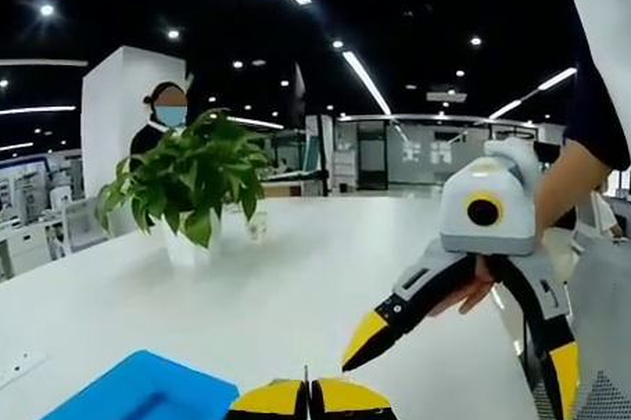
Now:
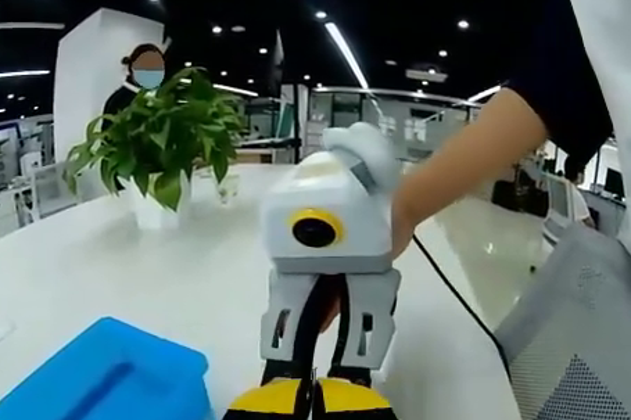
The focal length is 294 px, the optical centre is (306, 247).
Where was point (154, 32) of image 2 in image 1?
[176, 69]
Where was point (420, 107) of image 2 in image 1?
[444, 129]
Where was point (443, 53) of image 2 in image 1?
[460, 73]
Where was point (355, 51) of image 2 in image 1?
[375, 78]
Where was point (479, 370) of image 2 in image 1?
[504, 394]
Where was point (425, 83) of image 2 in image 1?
[445, 105]
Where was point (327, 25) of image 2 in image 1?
[345, 54]
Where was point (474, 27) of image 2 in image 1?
[486, 42]
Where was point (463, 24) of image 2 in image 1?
[476, 41]
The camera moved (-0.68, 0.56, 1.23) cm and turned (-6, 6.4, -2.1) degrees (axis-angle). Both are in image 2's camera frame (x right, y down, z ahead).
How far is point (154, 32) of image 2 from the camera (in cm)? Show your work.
Match in image 1: (176, 69)
Lens distortion: too large to triangulate
Depth by eye ≈ 253.9 cm
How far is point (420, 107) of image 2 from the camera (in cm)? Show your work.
Match in image 1: (444, 129)
Lens distortion: too large to triangulate
Depth by eye ≈ 507.2 cm
